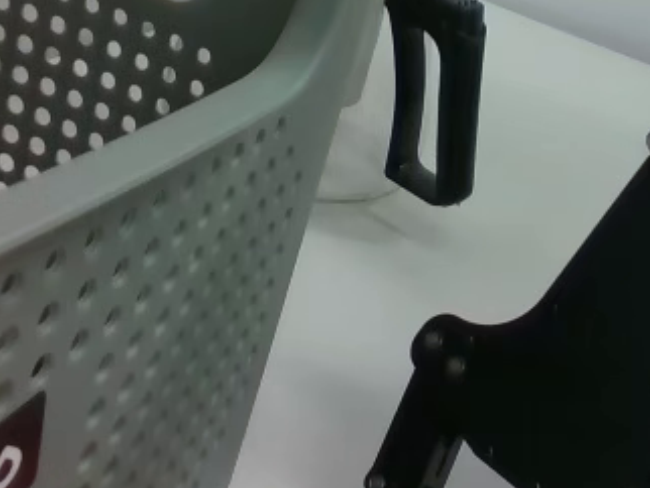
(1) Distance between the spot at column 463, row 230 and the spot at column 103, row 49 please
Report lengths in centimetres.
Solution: 24.0 cm
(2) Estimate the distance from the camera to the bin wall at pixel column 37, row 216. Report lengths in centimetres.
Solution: 17.6 cm
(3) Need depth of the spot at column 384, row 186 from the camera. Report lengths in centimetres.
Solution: 57.5 cm
